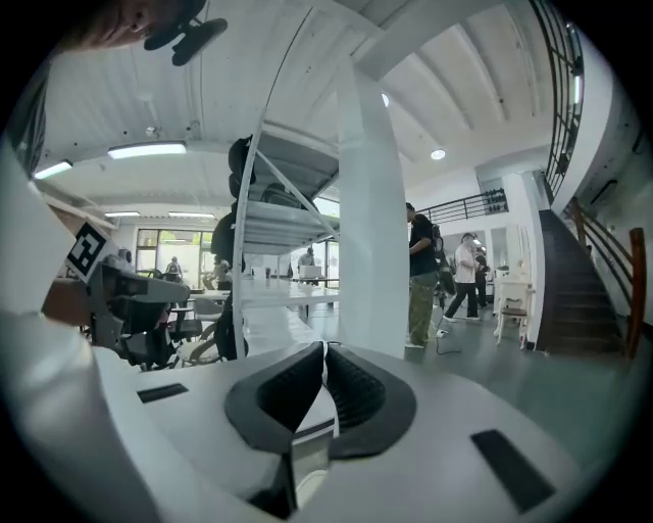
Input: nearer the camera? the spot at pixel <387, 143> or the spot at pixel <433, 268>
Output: The spot at pixel <387, 143> is nearer.
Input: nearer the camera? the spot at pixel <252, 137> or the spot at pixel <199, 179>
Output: The spot at pixel <252, 137> is nearer.
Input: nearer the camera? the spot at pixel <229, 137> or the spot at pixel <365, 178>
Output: The spot at pixel <365, 178> is nearer.
